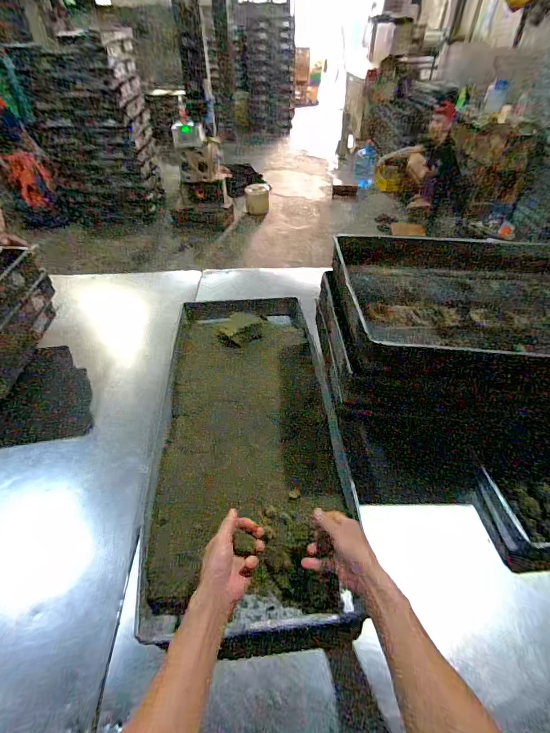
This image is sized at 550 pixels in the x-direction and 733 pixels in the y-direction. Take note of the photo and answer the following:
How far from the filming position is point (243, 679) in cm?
49.8

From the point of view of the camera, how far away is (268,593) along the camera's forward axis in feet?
1.874

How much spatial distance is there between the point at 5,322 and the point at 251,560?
0.831m

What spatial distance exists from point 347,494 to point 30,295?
90.9cm

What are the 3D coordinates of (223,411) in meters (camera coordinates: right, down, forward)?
(-0.121, 0.107, 0.821)

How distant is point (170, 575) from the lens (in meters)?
0.564

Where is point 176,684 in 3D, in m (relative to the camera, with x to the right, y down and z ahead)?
(-0.111, 0.360, 0.390)

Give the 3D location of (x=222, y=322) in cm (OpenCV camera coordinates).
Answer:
(-15.3, -12.7, 99.8)

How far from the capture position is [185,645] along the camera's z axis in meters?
0.417

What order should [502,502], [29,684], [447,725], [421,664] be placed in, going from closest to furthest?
[447,725]
[421,664]
[29,684]
[502,502]

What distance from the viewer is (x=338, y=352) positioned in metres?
0.784

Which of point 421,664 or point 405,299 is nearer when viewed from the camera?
point 421,664

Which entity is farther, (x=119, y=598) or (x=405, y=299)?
(x=405, y=299)

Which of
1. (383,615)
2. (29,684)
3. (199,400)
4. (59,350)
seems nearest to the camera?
(383,615)

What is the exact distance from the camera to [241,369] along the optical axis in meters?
0.908

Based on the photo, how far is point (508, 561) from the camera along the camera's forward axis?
2.024 feet

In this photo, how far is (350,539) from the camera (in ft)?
1.653

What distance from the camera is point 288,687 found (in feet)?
1.633

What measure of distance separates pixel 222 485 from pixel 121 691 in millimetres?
327

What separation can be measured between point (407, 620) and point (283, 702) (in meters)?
0.237

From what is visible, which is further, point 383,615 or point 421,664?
point 383,615

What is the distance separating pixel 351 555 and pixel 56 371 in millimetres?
934

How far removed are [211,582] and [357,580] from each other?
0.198 metres
